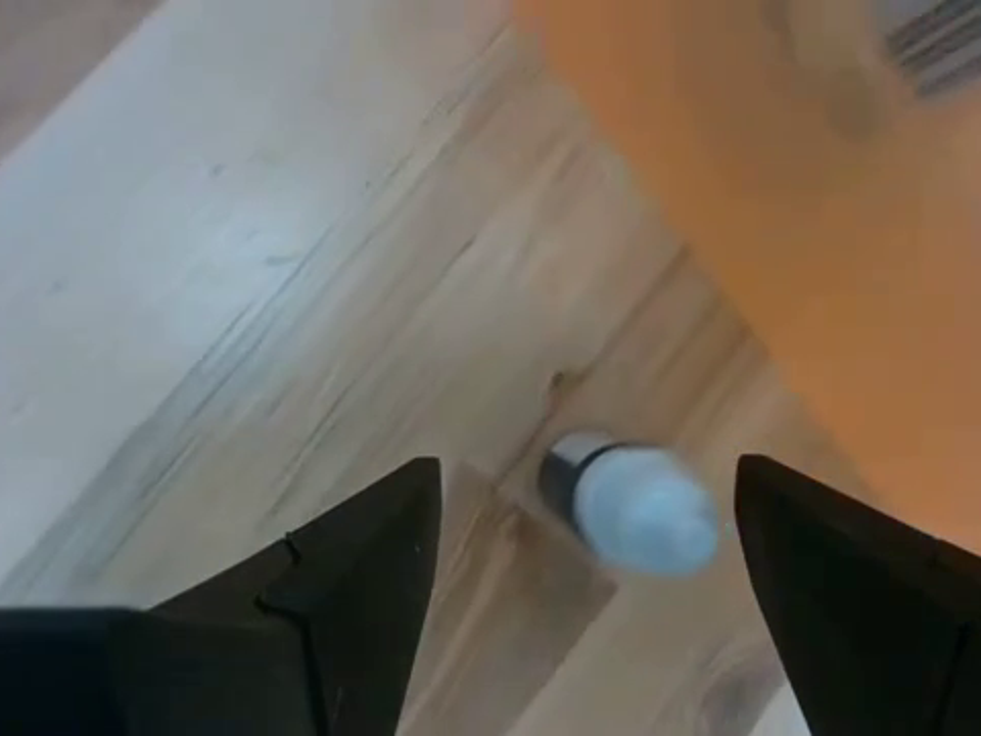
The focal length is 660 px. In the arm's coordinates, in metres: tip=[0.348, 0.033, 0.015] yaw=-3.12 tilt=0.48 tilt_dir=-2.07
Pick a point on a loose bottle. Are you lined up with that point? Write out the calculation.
Loose bottle: at (630, 501)
Going straight down, the gripper lands at: (595, 489)
Offset right in the picture ≈ -0.001 m
Offset up in the picture ≈ -0.001 m
Picture right, in the arm's axes = (cos(yaw), sin(yaw)) = (cos(-3.12), sin(-3.12)) = (-1.000, -0.022)
Picture up, in the arm's axes = (-sin(yaw), cos(yaw)) = (0.022, -1.000)
Move = offset right × picture right + offset up × picture up = -0.001 × (-1.000, -0.022) + (-0.001) × (0.022, -1.000) = (0.001, 0.001) m
New position = tip + move = (0.348, 0.033) + (0.001, 0.001) = (0.349, 0.034) m
Distance to move = √(0.001² + 0.001²) = 0.001 m
Lined up (within 0.02 m)? 0.001 < 0.02, so yes
